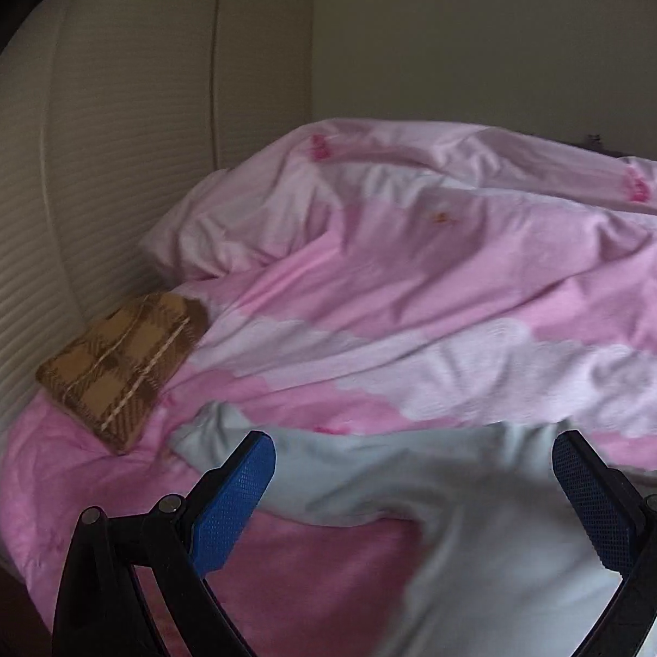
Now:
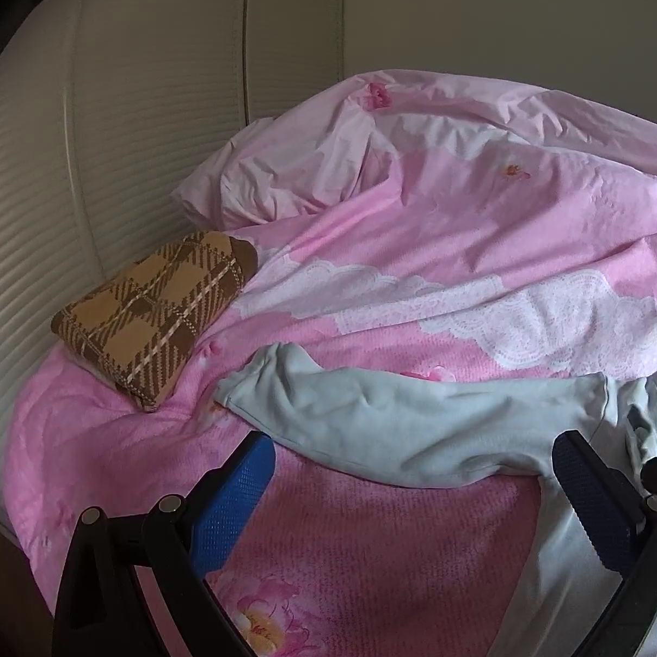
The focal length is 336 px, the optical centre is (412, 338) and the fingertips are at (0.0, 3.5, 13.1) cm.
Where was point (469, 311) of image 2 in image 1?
[384, 367]
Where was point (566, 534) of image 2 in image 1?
[437, 572]
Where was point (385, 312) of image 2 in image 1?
[311, 369]
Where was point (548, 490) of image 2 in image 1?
[423, 533]
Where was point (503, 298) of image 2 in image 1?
[418, 352]
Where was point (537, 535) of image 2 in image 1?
[410, 571]
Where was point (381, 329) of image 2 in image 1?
[305, 386]
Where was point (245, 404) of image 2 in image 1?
[192, 453]
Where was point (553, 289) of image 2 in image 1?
[465, 341]
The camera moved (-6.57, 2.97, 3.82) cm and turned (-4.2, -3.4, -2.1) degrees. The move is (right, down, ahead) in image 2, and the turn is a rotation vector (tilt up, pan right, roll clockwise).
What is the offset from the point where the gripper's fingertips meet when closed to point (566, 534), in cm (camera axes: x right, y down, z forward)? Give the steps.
Match in image 1: (437, 572)
Lens distortion: too large to triangulate
Depth by eye ≈ 14.9 cm
Right of the camera ≈ 8.5 cm
Down from the camera ≈ 10.9 cm
From the fingertips = (right, down, depth) - fingertips = (8.5, 10.9, 14.9) - (0.0, 3.5, 13.1) = (8.5, 7.4, 1.8) cm
If I closed now, would that point be between the fingertips? no
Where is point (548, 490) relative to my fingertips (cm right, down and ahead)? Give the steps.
Match in image 1: (423, 533)
Lens distortion: too large to triangulate
Depth by eye ≈ 17.3 cm
Right of the camera ≈ 8.0 cm
Down from the camera ≈ 9.0 cm
From the fingertips = (right, down, depth) - fingertips = (8.0, 9.0, 17.3) - (0.0, 3.5, 13.1) = (8.0, 5.5, 4.2) cm
If I closed now, would that point be between the fingertips? no
